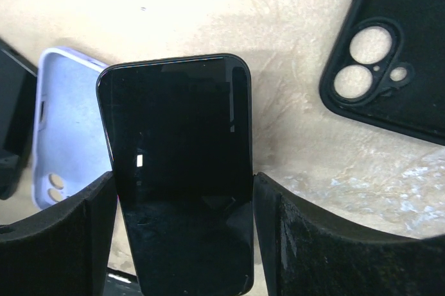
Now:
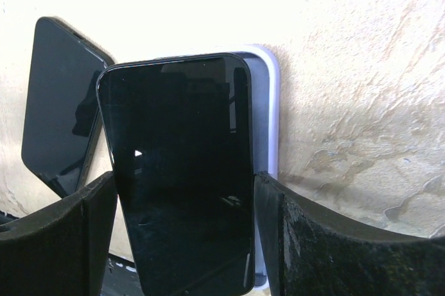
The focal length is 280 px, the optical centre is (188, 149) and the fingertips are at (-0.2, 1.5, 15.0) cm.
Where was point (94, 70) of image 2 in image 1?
[21, 82]
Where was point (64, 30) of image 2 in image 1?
out of view
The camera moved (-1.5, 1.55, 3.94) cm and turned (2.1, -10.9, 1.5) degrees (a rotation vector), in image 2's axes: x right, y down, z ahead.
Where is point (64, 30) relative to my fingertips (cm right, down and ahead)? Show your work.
Match in image 1: out of view, so can't triangulate
Estimated depth ≈ 18.1 cm
Right of the camera = (x - centre x) · depth / focal length = (64 - 188) · 18.1 / 280 = -8.0 cm
Down from the camera = (y - centre y) · depth / focal length = (30 - 149) · 18.1 / 280 = -7.7 cm
Offset = (right, down, depth) - fingertips = (-8.0, -7.7, 18.1) - (-0.2, 1.5, 15.0) = (-7.8, -9.2, 3.1) cm
Is that point where the fingertips would close? no
